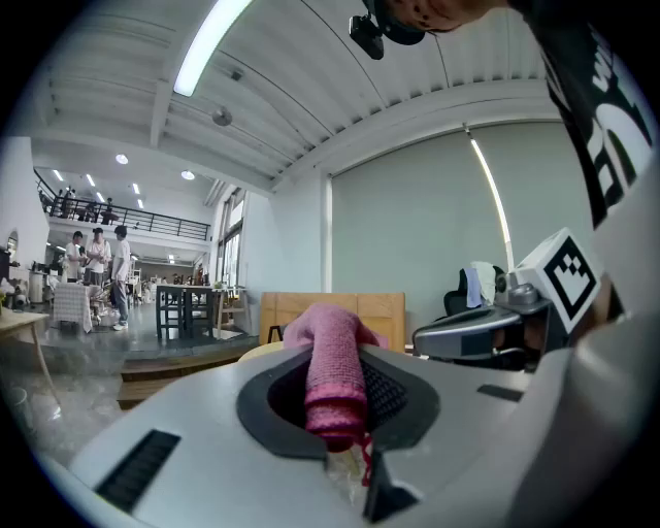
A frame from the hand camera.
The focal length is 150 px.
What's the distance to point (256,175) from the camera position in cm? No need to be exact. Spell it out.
two hundred thirty centimetres
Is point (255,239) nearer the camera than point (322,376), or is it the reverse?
point (322,376)
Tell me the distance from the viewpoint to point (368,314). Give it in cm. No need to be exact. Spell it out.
one hundred twenty-seven centimetres
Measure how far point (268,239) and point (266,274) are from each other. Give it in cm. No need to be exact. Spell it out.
sixty centimetres
